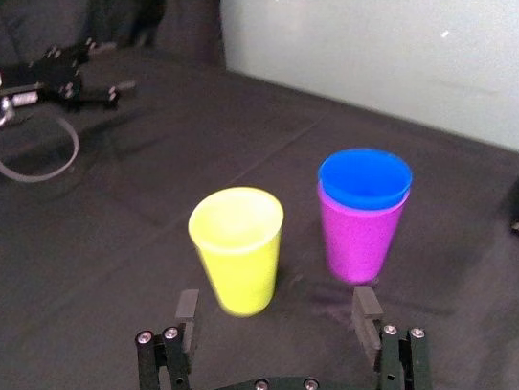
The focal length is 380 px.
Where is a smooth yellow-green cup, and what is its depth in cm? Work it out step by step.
Location: (235, 225)
Opposite edges: (224, 310), (240, 187)
Span in the image = √((240 - 224)² + (310 - 187)²) = 124 px
Real span ≈ 9.8 cm
Depth = focal length × real span / span in the image = 380 × 9.8 / 124 = 30.0 cm
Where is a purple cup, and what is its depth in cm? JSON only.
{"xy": [358, 236], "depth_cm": 26.7}
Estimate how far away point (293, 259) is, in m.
0.332
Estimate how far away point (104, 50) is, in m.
0.448
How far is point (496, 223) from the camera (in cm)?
34.7
